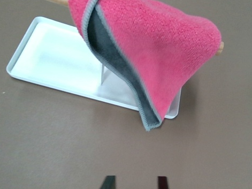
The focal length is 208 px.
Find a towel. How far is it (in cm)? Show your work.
Position in the image: (158, 38)
Endpoints: (101, 62), (177, 9)
Size in pixels = √((177 − 101)² + (62 − 9)²) = 93 px
Actual size ≈ 9.3 cm
Depth = focal length × actual size ÷ size in pixels = 208 × 9.3 ÷ 93 = 20.8 cm
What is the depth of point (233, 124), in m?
0.331
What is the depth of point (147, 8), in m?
0.185
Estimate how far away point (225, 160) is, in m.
0.304
